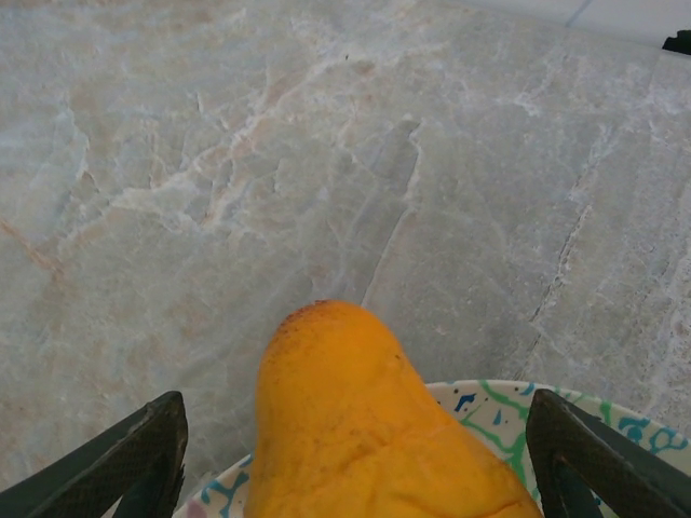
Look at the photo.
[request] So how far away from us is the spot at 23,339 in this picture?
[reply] 12.9 cm
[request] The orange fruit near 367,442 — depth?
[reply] 7.3 cm
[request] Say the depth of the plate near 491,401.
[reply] 12.8 cm
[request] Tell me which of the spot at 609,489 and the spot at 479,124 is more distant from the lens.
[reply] the spot at 479,124
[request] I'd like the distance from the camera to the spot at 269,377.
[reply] 9.8 cm
